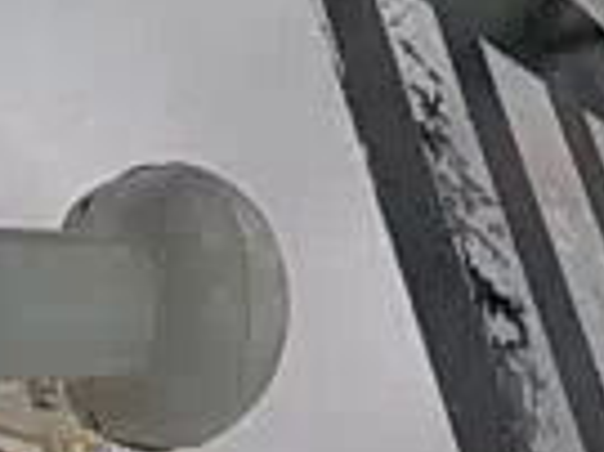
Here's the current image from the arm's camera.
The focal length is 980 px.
> Taking depth into account, what's the distance between the surface at (579, 440) and the surface at (597, 167)?
A) 101 cm
B) 63 cm
C) 164 cm
C
> Which is the more distant of the surface at (579, 440) and the surface at (333, 118)?
A) the surface at (579, 440)
B) the surface at (333, 118)
A
> Which object lies further away from the lens, the surface at (592, 270) or the surface at (597, 167)?
A) the surface at (592, 270)
B) the surface at (597, 167)
B
> Say whether the surface at (579, 226) is located less than 490 cm from the camera that shot this.
A) Yes
B) No
A
